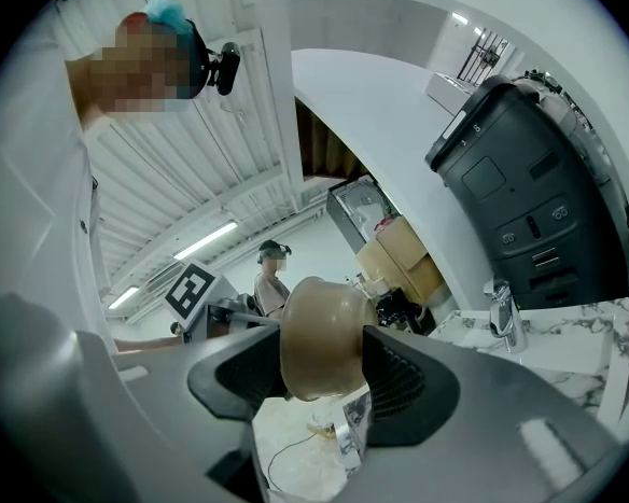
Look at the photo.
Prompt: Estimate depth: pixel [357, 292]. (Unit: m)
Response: About 0.118 m.

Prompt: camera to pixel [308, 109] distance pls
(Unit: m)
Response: About 1.460 m.

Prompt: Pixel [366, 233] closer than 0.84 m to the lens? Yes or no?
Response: No.

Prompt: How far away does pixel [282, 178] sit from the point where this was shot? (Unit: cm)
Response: About 232.5 cm.

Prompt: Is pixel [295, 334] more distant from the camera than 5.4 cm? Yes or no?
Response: Yes.

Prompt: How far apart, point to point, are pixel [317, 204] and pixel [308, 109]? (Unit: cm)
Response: About 200.0 cm.

